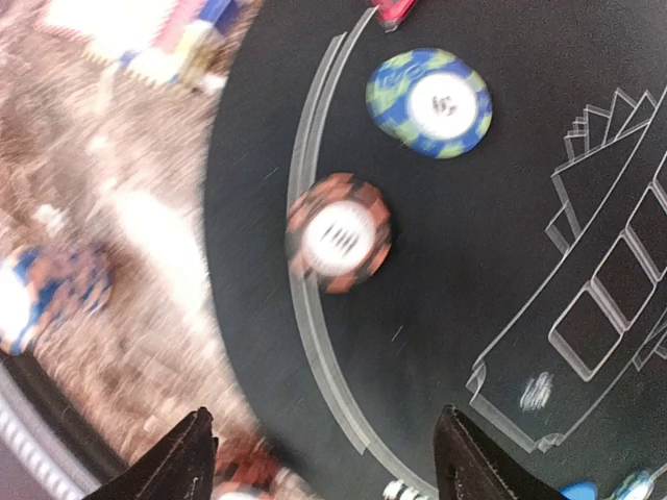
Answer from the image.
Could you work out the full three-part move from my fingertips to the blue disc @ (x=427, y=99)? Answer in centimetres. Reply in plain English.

4.0 centimetres right, 8.6 centimetres up and 7.8 centimetres forward.

